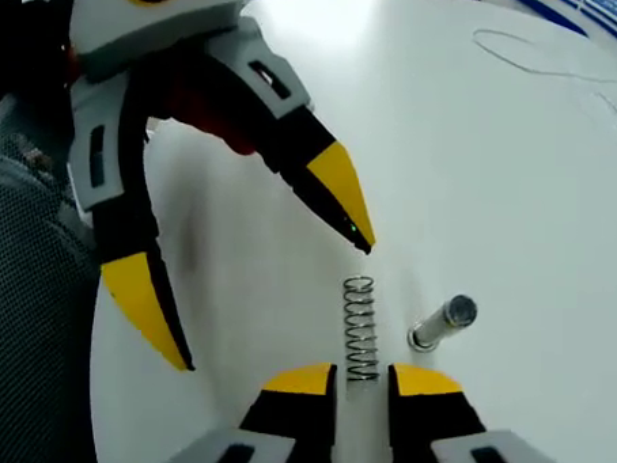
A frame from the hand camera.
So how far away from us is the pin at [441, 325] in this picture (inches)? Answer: 3.7 in.
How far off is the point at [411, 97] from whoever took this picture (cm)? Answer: 22.9 cm.
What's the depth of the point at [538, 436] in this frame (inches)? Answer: 3.4 in.
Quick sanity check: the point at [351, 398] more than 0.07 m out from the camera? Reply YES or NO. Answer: YES.
